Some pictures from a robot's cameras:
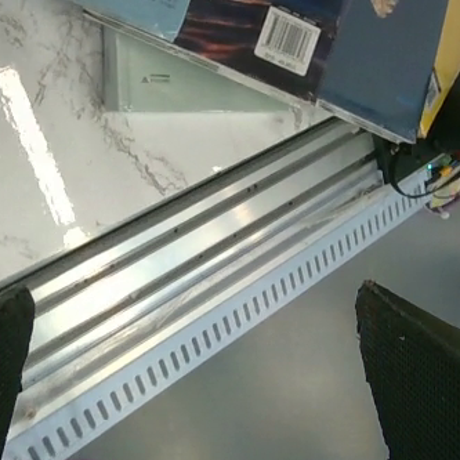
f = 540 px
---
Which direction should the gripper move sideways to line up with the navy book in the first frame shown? Right
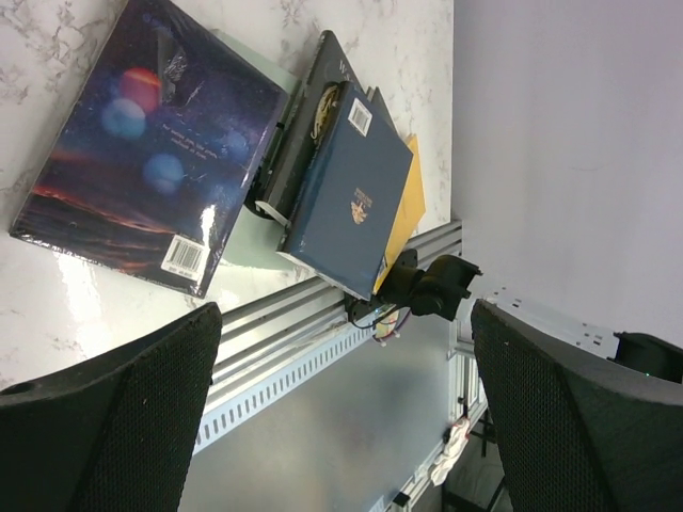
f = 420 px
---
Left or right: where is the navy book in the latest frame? Left
